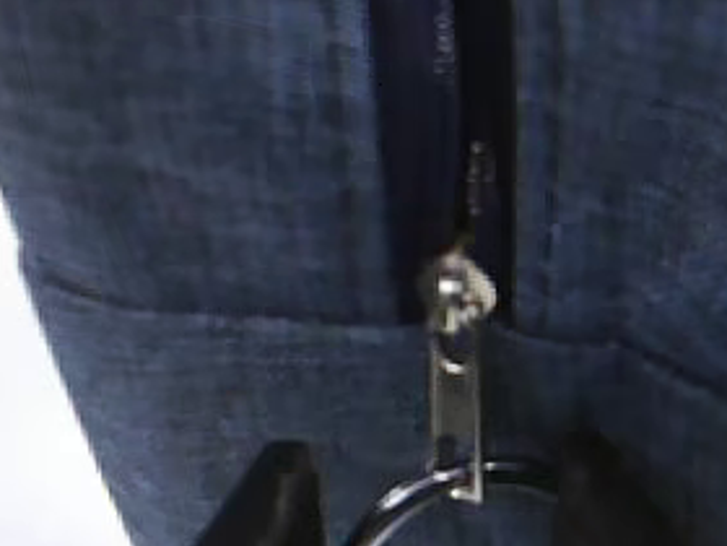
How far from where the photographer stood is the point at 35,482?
0.26 m

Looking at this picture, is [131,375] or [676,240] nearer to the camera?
[676,240]

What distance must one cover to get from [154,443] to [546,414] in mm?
46

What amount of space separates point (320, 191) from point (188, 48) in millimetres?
15

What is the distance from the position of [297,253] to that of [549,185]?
0.02 meters

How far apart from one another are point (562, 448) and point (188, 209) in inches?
1.58

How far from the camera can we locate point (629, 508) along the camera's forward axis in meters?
0.10

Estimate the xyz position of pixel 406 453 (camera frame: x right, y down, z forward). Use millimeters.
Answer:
(4, 17, 120)

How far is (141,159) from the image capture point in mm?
106

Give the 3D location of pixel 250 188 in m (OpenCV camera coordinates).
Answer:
(-0.009, -0.007, 0.104)

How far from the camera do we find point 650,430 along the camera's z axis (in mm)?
105

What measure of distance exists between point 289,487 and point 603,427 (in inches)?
1.07

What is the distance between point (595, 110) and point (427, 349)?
0.098 feet

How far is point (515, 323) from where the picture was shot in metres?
0.10

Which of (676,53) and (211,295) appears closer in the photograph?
(676,53)

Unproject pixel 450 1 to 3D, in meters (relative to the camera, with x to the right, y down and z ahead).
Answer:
(0.006, -0.019, 0.090)

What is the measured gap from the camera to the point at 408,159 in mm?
98

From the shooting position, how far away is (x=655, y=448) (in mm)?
106

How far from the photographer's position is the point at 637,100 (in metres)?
0.09

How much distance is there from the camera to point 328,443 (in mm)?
124

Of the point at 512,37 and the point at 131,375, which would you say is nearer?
the point at 512,37
